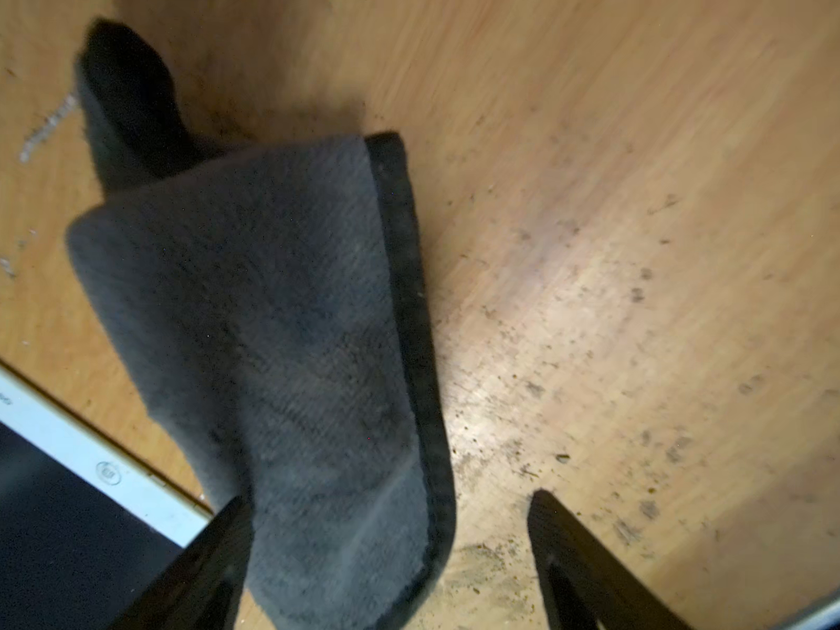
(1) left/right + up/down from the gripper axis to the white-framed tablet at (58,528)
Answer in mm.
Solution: 181 mm left; 103 mm down
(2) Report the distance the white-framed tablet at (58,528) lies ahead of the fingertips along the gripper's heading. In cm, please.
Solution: roughly 6.4 cm
